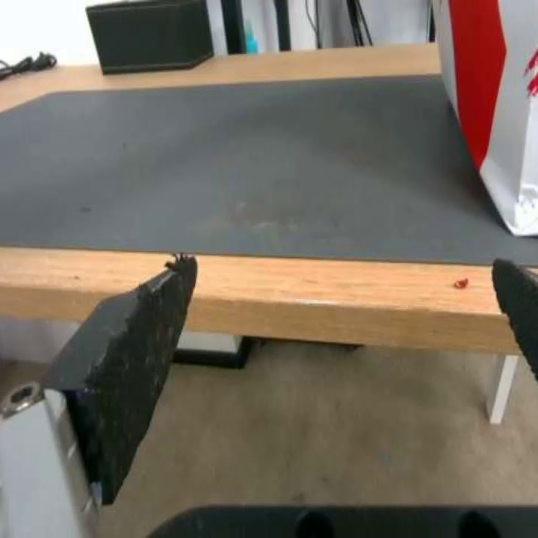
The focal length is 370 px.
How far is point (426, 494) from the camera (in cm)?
96.4
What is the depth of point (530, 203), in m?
0.244
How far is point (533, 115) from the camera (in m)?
0.224
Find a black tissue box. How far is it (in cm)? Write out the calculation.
Pixel: (150, 34)
Opposite edges: (93, 39), (210, 31)
Span in pixels = sqrt((210 - 93)**2 + (39 - 31)**2) = 117 px
Actual span ~ 22.9 cm
Depth = focal length * actual span / span in pixels = 370 * 22.9 / 117 = 72.4 cm
